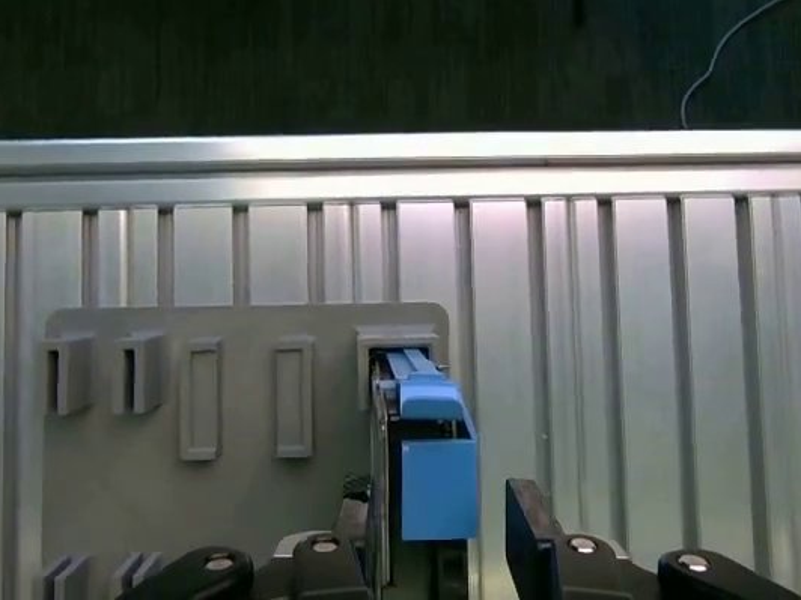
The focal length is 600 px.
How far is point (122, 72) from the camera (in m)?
1.124
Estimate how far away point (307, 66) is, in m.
1.147
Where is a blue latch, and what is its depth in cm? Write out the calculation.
Pixel: (438, 465)
Edges: (401, 446), (476, 441)
Span in the image = sqrt((476 - 401)^2 + (446 - 441)^2) = 75 px
Actual span: about 2.0 cm
Distance from the camera = focal length * actual span / span in the image = 600 * 2.0 / 75 = 16.0 cm
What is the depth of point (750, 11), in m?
1.228
